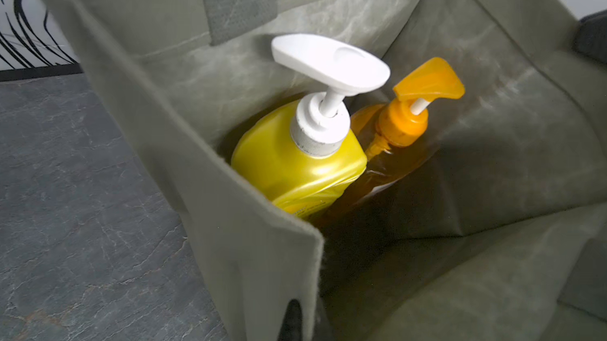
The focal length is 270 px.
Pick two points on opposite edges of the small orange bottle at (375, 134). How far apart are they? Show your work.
Physical size ≈ 6.8 cm
Edge pixels: (358, 110), (405, 175)
Size in the image = √((405 - 358)² + (175 - 110)²) = 80 px
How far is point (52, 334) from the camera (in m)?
0.268
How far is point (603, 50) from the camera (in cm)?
14.9
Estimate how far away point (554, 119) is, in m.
0.180
